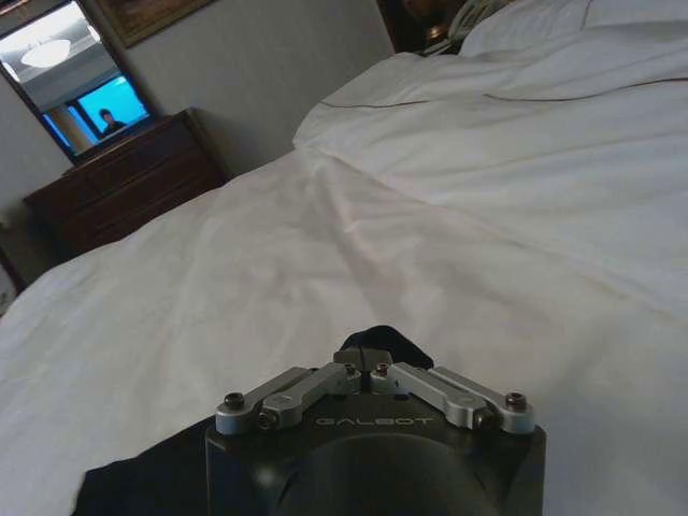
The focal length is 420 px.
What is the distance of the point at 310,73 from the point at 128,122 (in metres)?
1.312

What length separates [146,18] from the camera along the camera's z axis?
2.688 m

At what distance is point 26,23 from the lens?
2.536 meters

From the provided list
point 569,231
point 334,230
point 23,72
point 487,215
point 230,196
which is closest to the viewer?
point 569,231

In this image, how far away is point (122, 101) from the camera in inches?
110.90

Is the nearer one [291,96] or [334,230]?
[334,230]

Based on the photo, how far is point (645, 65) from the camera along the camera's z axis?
398mm

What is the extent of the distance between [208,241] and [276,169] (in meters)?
0.467

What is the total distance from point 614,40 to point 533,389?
1.374ft

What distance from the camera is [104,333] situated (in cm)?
68.2

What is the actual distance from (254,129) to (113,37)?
40.92 inches

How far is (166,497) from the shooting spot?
0.337 meters

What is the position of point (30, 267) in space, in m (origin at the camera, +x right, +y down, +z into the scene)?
(-1.888, 0.035, 2.551)

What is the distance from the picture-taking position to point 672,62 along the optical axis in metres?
0.381

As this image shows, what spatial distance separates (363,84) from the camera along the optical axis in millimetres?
1260

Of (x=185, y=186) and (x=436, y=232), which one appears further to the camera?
(x=185, y=186)

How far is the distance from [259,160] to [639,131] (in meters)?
3.042

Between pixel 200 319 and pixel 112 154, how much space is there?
7.887ft

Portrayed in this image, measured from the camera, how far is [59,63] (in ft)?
8.699

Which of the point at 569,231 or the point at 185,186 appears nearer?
the point at 569,231

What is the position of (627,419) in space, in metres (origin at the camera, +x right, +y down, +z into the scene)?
(0.159, 0.087, 0.230)

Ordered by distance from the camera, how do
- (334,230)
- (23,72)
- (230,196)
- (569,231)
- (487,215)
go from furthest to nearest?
(23,72)
(230,196)
(334,230)
(487,215)
(569,231)

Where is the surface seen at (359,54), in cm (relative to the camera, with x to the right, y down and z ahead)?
(14.9, -151.6, 306.0)
